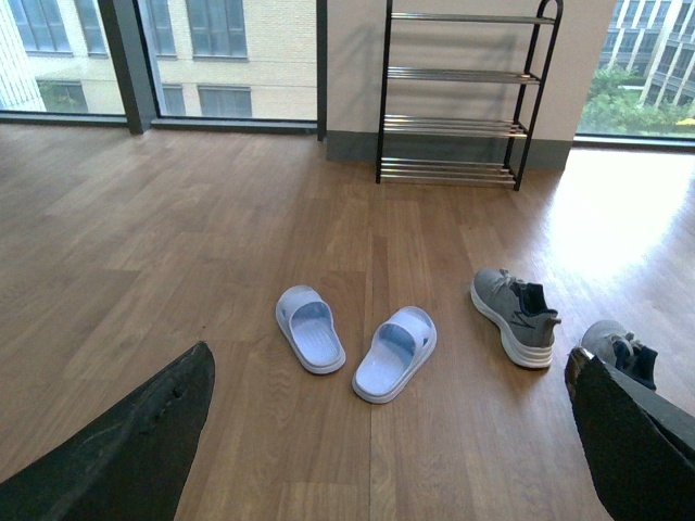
Camera-to-spot at (672, 346) range (centimeters)? Answer in JSON.
Answer:
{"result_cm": 83.0}
How far into the scene is the spot at (199, 332), counting from the camera (centimeters)? Answer in JSON.
Answer:
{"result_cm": 86.0}
What's the distance from my viewpoint to the spot at (90, 465) (centimeters)? Answer in JSON.
Answer:
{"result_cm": 6.3}
